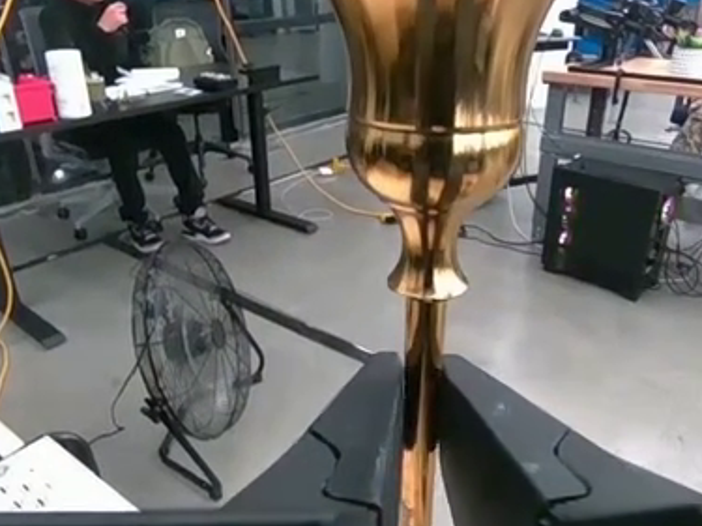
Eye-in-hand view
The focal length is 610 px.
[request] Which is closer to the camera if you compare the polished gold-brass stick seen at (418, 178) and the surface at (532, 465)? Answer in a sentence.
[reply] Between the polished gold-brass stick seen at (418, 178) and the surface at (532, 465), the one that comes first in depth is the surface at (532, 465).
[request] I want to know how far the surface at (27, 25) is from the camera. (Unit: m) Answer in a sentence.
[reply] The camera is separated from the surface at (27, 25) by 2.49 metres.
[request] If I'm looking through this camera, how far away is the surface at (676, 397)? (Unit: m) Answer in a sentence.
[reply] Seen from the camera, the surface at (676, 397) lies at a depth of 1.99 metres.
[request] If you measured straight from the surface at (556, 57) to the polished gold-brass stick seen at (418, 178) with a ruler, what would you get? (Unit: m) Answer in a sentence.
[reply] As the crow flies, the surface at (556, 57) to the polished gold-brass stick seen at (418, 178) is 3.14 metres.
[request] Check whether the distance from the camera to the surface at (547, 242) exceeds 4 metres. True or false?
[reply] false
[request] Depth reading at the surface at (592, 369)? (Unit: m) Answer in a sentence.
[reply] Seen from the camera, the surface at (592, 369) lies at a depth of 2.16 metres.
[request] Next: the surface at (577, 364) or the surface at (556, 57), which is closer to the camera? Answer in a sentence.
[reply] Comparing how far the surface at (577, 364) and the surface at (556, 57) are from the camera, the nearer is the surface at (577, 364).
